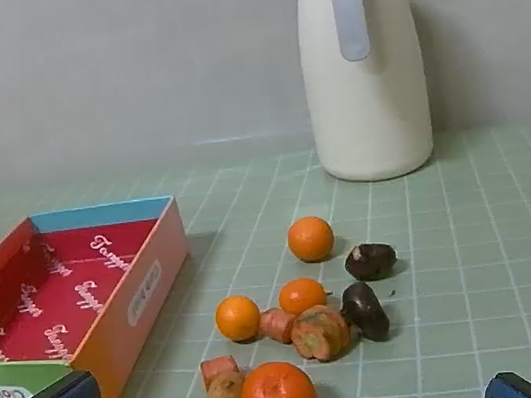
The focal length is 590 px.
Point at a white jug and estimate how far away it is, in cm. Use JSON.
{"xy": [358, 36], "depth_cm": 49.3}
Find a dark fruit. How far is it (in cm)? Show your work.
Pixel: (363, 308)
Edges: (344, 290), (388, 333)
Span in pixels = sqrt((388 - 344)**2 + (333 - 290)**2) = 62 px
Physical span ~ 4.0 cm
Distance = focal length * physical span / span in pixels = 590 * 4.0 / 62 = 38.1 cm
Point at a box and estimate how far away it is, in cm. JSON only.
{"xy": [75, 287], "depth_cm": 51.8}
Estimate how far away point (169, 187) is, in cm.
71.3
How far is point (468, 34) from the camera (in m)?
0.65
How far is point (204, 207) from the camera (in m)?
0.64
